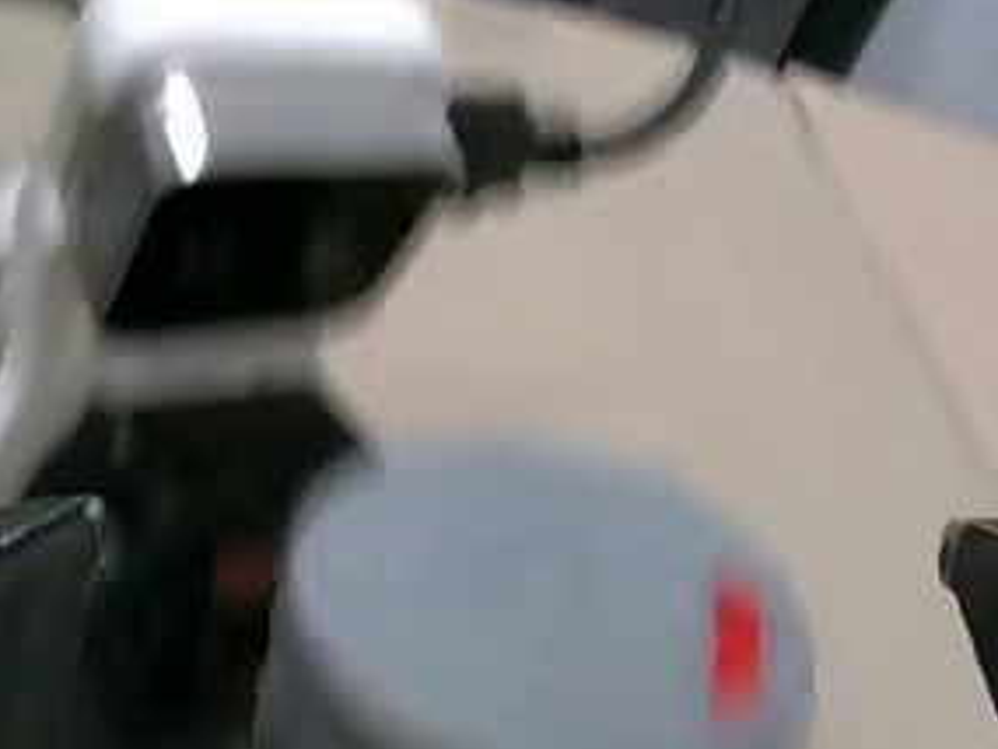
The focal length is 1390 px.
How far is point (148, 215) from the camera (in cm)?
15.6
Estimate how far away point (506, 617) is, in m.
0.119
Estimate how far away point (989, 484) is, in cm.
46.2
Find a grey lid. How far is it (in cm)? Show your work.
Pixel: (537, 624)
Opposite edges: (289, 572), (810, 695)
Size in pixels = sqrt((810 - 289)**2 + (695 - 572)**2) = 535 px
Actual size ~ 4.6 cm
Depth = focal length * actual size / size in pixels = 1390 * 4.6 / 535 = 12.0 cm
